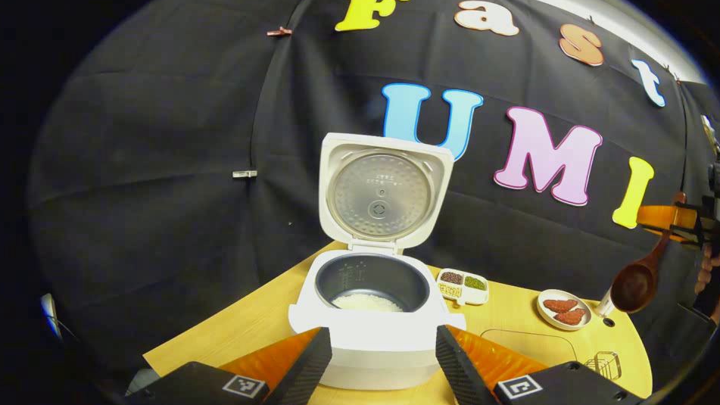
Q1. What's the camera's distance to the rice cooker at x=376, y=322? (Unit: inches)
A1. About 9.7 in.

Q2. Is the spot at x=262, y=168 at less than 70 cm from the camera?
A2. No.

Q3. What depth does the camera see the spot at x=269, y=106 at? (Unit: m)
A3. The depth is 0.869 m.

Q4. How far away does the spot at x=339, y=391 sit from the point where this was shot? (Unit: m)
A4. Estimated at 0.277 m.

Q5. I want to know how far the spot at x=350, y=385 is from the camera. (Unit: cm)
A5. It's about 25.6 cm away.

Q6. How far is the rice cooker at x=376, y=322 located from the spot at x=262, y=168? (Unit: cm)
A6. Straight line: 86.0 cm.

